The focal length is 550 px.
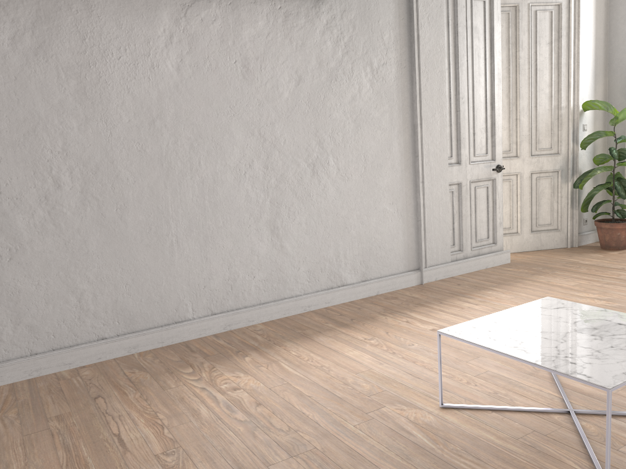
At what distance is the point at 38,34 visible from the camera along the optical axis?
3.30m

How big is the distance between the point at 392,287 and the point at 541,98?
2.87m

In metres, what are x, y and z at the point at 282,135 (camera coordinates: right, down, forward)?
(-0.23, -0.76, 4.22)

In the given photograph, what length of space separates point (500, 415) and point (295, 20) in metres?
3.13

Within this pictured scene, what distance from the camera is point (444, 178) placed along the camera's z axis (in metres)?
5.15

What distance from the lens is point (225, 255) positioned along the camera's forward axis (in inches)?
160

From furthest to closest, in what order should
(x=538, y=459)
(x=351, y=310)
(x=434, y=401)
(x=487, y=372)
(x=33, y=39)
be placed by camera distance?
(x=351, y=310) → (x=33, y=39) → (x=487, y=372) → (x=434, y=401) → (x=538, y=459)

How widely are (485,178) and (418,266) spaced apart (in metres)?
1.19

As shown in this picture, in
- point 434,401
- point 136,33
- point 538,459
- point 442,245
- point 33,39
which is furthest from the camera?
point 442,245

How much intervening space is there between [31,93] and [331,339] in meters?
2.44

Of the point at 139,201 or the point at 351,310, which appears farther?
the point at 351,310

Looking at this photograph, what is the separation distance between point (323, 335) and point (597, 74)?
4702mm

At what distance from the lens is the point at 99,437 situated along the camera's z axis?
2620 mm

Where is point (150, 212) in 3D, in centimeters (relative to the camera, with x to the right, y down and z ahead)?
(-111, -15, 374)

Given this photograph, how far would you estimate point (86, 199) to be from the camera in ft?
11.6

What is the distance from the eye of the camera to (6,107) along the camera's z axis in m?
3.25

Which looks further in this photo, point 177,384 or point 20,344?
point 20,344

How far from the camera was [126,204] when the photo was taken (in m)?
3.66

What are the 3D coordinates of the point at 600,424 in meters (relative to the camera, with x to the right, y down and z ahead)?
(1.28, 0.85, 2.42)

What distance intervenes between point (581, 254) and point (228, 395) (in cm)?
446

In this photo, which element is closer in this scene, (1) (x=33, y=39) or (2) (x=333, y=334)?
(1) (x=33, y=39)

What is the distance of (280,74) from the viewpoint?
4.16 meters

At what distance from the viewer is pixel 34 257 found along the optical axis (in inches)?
134
